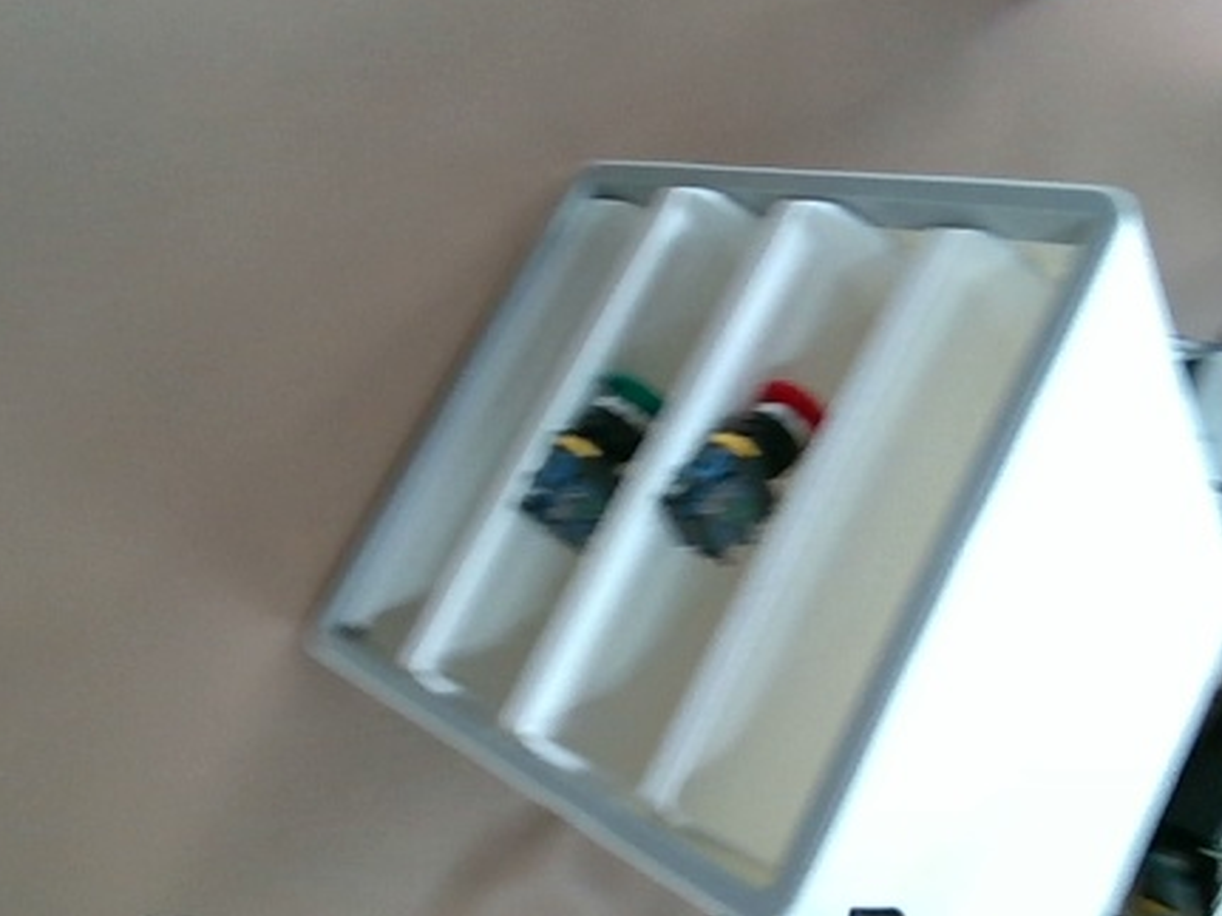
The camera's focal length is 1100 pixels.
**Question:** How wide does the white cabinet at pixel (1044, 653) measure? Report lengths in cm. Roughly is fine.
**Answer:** ~28 cm.

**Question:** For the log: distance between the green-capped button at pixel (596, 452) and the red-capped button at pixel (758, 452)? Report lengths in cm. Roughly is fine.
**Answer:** ~7 cm.

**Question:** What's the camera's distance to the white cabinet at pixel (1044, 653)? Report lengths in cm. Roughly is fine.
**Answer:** ~42 cm.

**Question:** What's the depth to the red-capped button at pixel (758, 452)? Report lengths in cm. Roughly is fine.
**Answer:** ~45 cm.

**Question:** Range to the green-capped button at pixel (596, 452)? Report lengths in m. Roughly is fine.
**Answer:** ~0.48 m.

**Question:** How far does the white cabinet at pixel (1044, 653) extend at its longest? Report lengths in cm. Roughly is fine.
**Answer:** ~44 cm.

